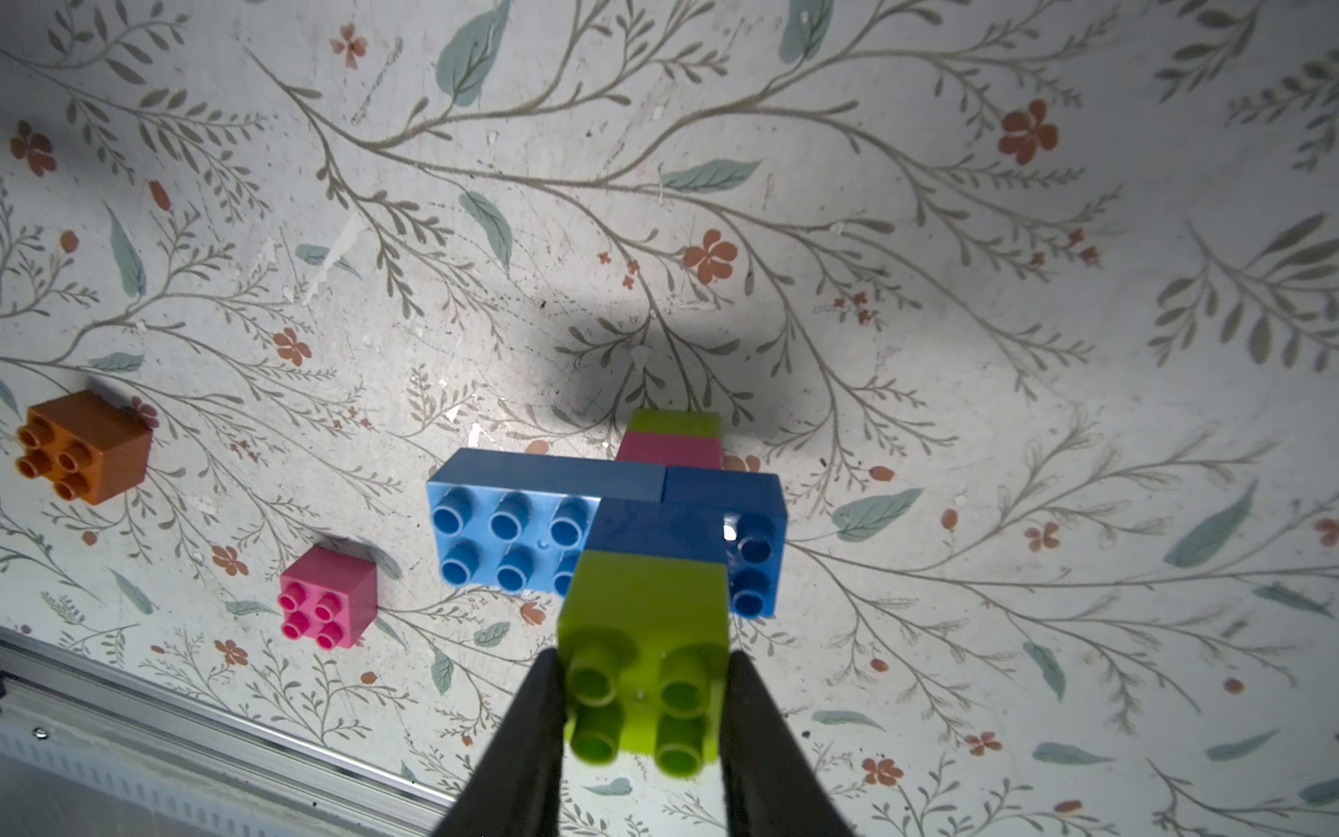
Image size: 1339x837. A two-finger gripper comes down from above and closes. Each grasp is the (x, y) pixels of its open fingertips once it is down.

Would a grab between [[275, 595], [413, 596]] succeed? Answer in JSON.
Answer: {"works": true}

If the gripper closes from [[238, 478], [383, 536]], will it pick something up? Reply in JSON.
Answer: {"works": false, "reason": "misses"}

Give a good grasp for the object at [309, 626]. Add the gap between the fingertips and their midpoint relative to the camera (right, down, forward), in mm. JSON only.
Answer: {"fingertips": [[270, 564], [405, 605]], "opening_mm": 66, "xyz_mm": [-145, 76, 217]}

